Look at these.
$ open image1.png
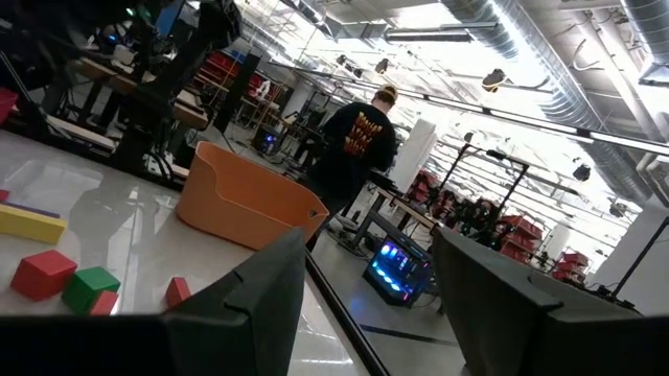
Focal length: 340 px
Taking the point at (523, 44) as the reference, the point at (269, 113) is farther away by 1.71 meters.
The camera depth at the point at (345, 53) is 5.17 meters.
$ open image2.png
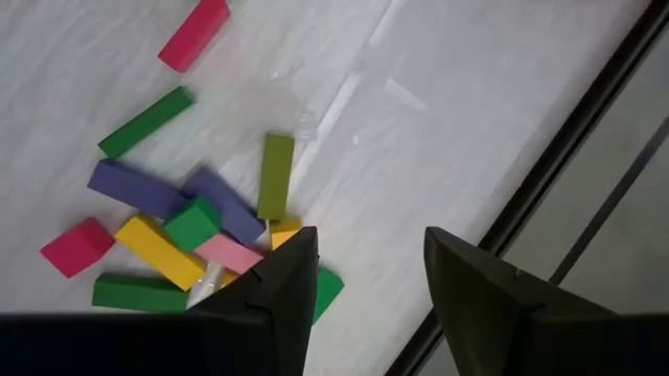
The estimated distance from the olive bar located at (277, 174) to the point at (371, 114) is 0.10 meters.
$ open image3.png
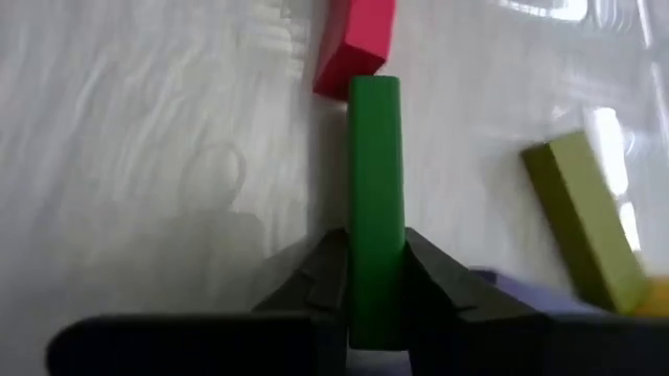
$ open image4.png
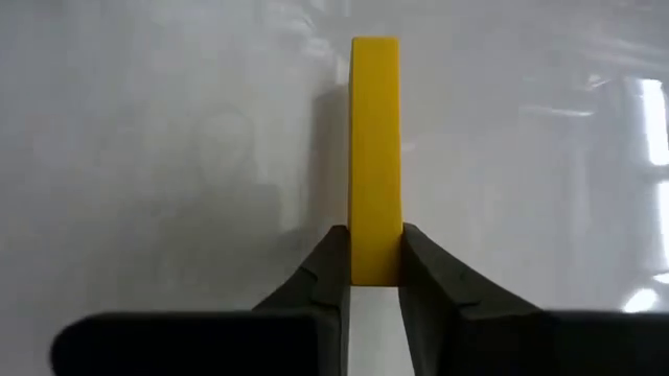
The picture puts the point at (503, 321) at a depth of 0.05 meters.
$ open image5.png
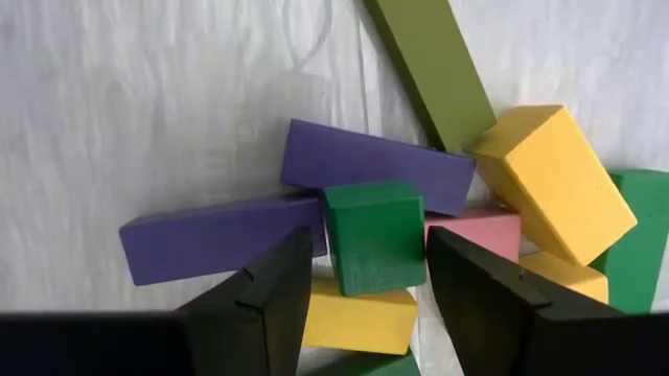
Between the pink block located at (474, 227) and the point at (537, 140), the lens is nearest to the point at (537, 140).
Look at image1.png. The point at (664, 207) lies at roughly 3.82 meters from the camera.
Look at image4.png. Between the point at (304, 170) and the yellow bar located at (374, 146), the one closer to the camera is the yellow bar located at (374, 146).
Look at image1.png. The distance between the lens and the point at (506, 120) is 4.19 meters.
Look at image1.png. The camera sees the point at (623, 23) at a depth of 2.86 meters.
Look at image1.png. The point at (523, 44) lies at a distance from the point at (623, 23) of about 0.74 meters.
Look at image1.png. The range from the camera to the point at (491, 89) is 4.40 meters.
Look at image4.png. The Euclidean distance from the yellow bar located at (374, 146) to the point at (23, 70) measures 0.11 meters.
